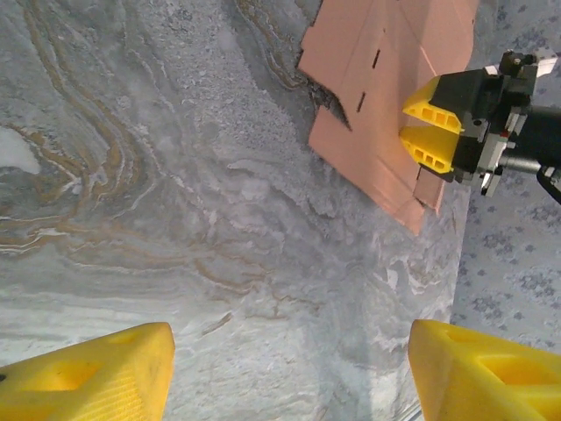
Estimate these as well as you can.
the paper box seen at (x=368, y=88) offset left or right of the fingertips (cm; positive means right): 7.1
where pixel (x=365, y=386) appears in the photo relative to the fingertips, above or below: below
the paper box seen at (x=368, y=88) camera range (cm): 30.7
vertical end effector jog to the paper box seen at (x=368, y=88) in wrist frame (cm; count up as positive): 3.9
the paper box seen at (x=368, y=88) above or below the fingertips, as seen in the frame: above
